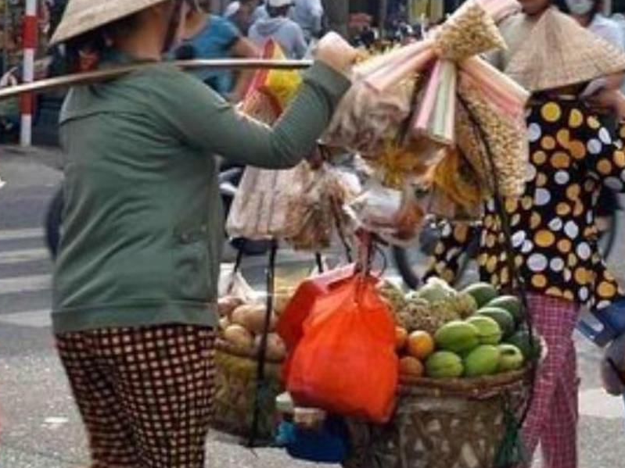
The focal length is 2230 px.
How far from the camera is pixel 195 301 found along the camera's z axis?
526cm

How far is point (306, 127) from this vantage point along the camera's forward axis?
527cm

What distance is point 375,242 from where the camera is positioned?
20.6 feet

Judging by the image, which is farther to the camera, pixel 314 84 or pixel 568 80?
pixel 568 80

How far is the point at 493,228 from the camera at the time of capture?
271 inches

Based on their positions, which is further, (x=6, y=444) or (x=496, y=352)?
(x=6, y=444)

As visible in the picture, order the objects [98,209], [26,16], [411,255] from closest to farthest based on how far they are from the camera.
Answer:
[98,209], [411,255], [26,16]

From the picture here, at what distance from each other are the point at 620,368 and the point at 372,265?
1126 millimetres

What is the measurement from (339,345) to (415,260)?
22.7 feet

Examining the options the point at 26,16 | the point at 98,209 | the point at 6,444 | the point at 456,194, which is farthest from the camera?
the point at 26,16

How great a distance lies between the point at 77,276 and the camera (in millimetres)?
5266

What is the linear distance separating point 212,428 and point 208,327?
44.8 inches

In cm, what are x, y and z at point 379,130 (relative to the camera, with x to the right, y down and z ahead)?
(17, -26, 570)

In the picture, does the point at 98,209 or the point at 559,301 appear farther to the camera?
the point at 559,301

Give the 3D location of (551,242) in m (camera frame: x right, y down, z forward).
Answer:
(0.73, 0.03, 6.84)

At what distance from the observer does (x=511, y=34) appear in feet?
22.5

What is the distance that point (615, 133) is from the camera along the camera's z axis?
6938 millimetres

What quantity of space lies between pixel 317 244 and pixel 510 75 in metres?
0.88

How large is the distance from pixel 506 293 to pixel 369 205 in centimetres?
65

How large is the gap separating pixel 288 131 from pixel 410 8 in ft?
85.4

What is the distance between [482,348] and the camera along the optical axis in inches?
239

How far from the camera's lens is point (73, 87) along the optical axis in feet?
17.4

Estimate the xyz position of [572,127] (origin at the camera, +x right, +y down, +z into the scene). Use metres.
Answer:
(0.80, -0.33, 6.88)
